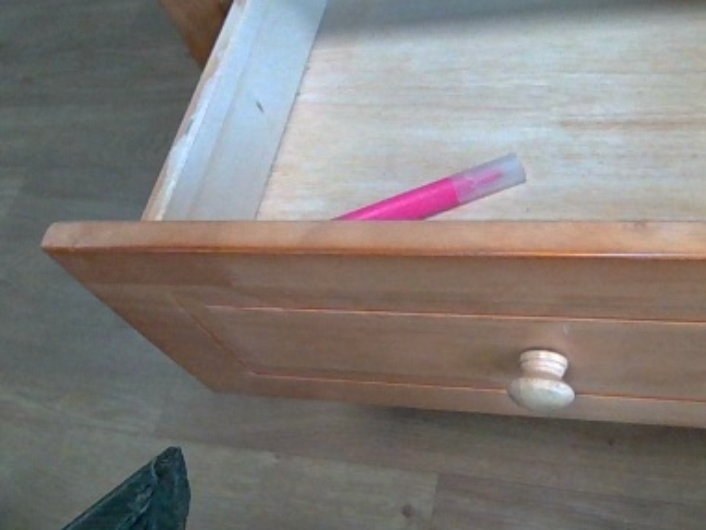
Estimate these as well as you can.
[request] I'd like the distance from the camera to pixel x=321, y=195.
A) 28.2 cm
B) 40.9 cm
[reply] B
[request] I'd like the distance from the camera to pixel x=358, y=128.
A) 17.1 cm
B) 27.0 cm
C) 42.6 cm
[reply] C
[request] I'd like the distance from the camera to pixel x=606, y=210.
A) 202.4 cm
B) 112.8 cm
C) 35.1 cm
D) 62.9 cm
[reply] C
